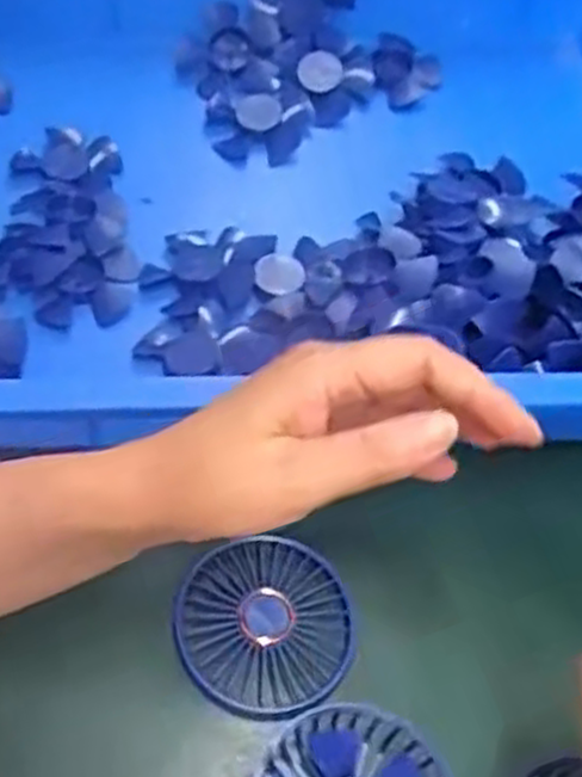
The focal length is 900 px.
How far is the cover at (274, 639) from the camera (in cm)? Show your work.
Edges: (262, 535), (262, 722)
Physical size: about 9.2 cm
Size in pixels = 722 - 535 = 187 px
Depth = focal length * physical size / size in pixels = 900 * 9.2 / 187 = 44.3 cm
